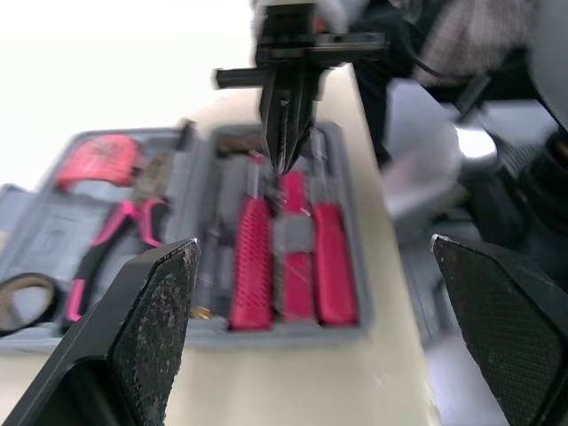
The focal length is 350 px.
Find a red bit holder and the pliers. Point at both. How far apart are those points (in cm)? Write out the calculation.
Red bit holder: at (251, 312), depth ≈ 20.0 cm
Pliers: at (146, 209), depth ≈ 25.0 cm
Offset across the image ≈ 10.2 cm
Depth offset = 25.0 - 20.0 = 5.0 cm
Distance = √(offset across the image² + depth offset²) = √(10.2² + 5.0²) = 11.4 cm
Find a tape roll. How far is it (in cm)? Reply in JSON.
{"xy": [12, 319], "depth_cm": 20.5}
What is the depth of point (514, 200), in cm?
31.4
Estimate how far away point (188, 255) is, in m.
0.09
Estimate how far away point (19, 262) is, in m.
0.23
